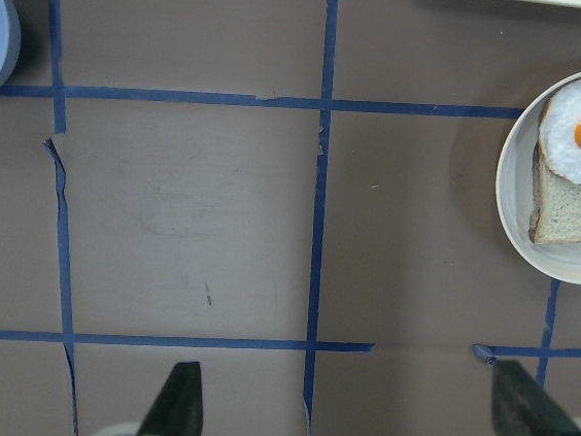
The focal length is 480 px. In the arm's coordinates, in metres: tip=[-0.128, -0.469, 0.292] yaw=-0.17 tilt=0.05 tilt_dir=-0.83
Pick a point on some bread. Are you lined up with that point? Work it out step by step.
Bread: pixel (572, 212)
Going straight down, the gripper lands at: (309, 217)
Offset right in the picture ≈ 0.243 m
Offset up in the picture ≈ 0.001 m
Picture right, in the arm's axes = (cos(yaw), sin(yaw)) = (cos(-0.17), sin(-0.17)) = (0.986, -0.169)
Picture up, in the arm's axes = (-sin(yaw), cos(yaw)) = (0.169, 0.986)
Move = offset right × picture right + offset up × picture up = 0.243 × (0.986, -0.169) + 0.001 × (0.169, 0.986) = (0.240, -0.040) m
New position = tip + move = (-0.128, -0.469) + (0.240, -0.040) = (0.112, -0.509) m
Length of the move = √(0.240² + (-0.040)²) = 0.243 m
Lined up (within 0.02 m)? 0.243 ≥ 0.02, so no
